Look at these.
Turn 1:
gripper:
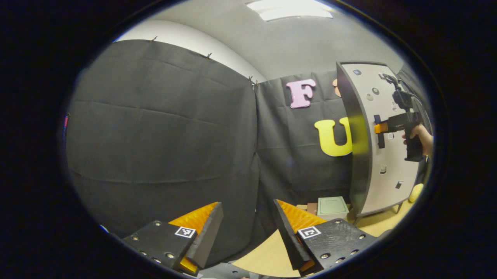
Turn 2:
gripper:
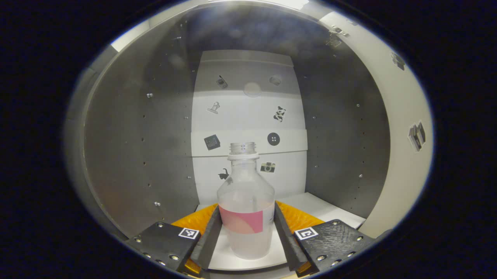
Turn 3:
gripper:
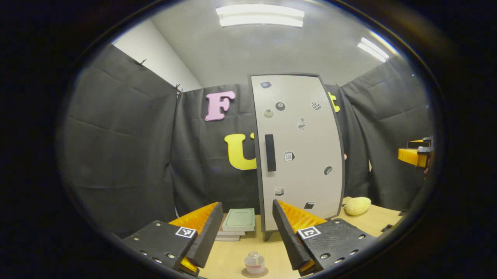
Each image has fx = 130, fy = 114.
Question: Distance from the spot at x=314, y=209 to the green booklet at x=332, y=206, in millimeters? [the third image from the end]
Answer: 127

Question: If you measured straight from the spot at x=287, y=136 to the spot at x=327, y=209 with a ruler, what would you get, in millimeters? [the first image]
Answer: 733

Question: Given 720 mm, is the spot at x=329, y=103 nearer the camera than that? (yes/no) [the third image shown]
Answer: yes

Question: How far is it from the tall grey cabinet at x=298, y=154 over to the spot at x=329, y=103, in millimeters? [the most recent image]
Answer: 354

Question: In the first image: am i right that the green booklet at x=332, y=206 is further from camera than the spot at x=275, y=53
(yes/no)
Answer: no

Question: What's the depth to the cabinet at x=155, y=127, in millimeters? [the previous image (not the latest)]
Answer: 145

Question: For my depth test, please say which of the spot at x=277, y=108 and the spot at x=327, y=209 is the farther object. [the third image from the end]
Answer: spot at x=277, y=108

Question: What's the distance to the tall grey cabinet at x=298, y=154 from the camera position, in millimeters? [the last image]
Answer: 478

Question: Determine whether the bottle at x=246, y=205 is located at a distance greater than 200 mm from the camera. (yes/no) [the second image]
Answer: no

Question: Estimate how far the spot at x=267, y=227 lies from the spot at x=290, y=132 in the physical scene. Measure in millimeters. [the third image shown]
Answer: 507

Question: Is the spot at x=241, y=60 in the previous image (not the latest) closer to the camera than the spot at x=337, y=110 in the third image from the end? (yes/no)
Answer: yes

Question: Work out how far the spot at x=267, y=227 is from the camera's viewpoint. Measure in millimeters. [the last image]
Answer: 428

